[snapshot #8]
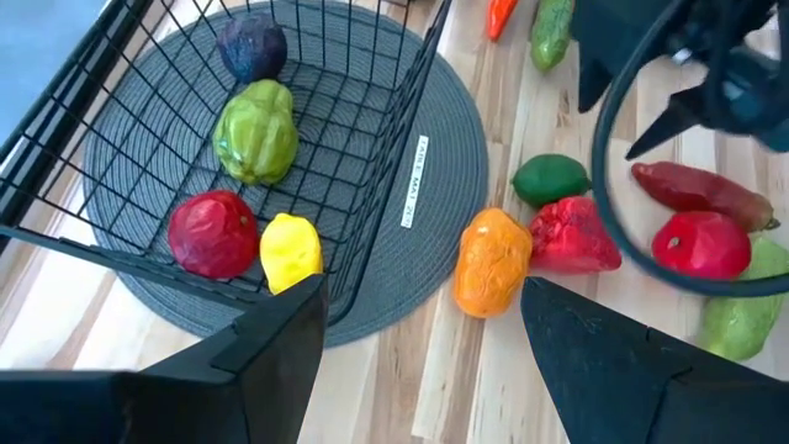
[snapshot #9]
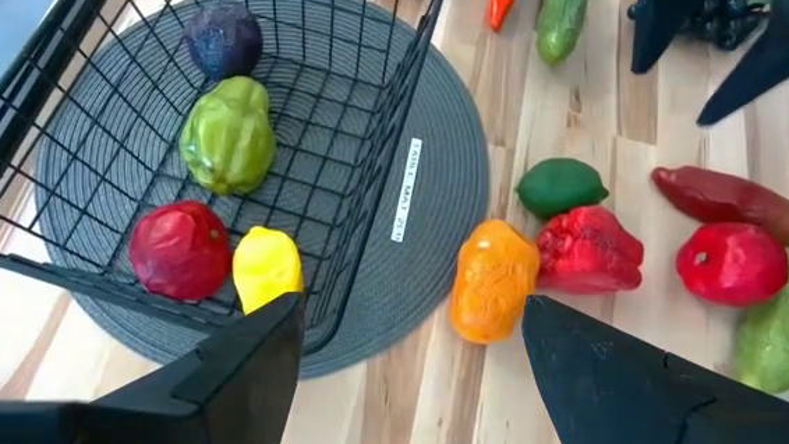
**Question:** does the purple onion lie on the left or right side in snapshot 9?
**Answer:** left

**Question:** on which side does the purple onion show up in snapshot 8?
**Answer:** left

